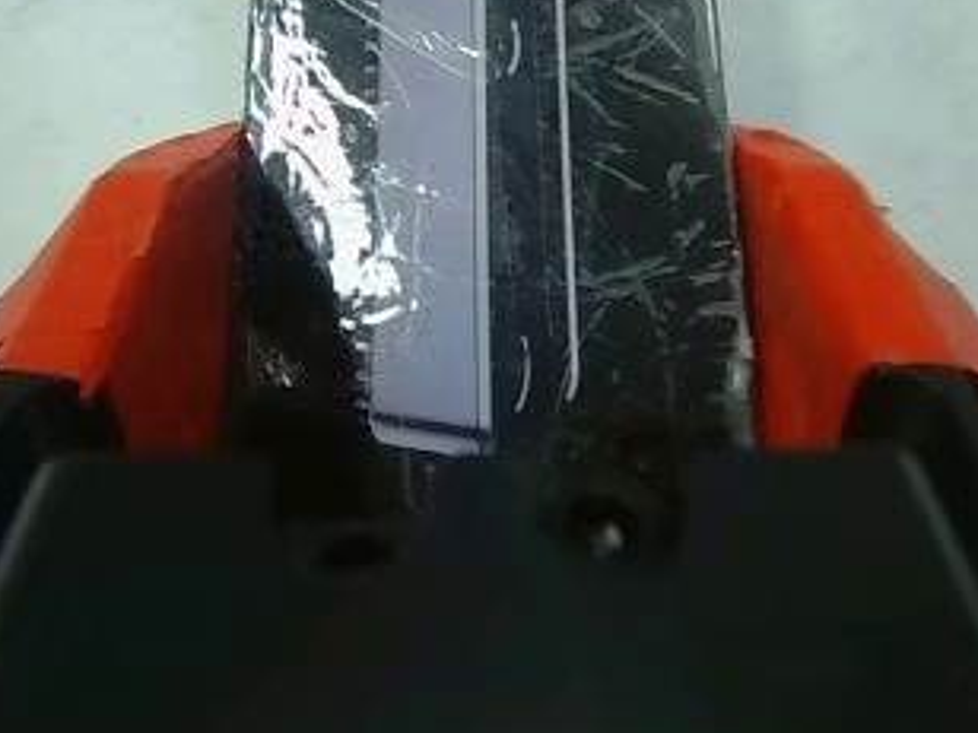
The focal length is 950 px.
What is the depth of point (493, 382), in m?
0.102
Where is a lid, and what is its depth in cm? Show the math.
Location: (481, 52)
Endpoints: (252, 60), (712, 36)
Span in the image = sqrt((712 - 252)**2 + (60 - 36)**2) = 461 px
Real span ~ 5.6 cm
Depth = focal length * real span / span in the image = 950 * 5.6 / 461 = 11.5 cm
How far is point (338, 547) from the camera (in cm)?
5.5
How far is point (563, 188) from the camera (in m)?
0.107
